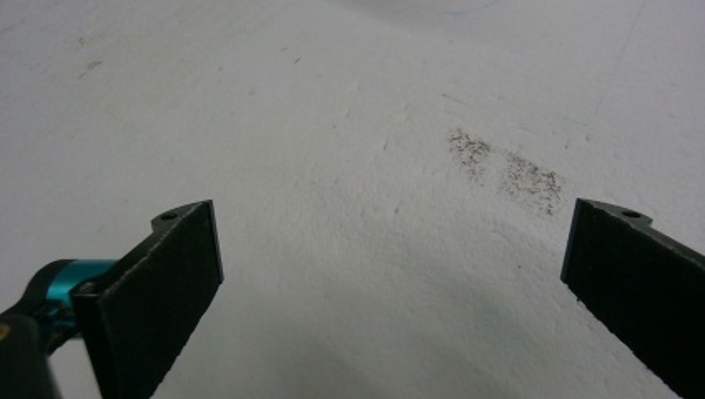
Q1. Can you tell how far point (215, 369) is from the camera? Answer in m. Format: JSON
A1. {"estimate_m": 0.119}

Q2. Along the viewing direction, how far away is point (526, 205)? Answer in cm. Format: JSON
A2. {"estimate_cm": 14.0}

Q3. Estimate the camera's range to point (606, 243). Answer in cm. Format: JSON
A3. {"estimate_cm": 7.9}

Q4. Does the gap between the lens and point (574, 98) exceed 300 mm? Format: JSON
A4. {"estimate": false}

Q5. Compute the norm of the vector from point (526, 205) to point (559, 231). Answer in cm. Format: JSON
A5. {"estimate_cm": 1.5}

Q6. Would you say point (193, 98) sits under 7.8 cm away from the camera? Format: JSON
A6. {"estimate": false}

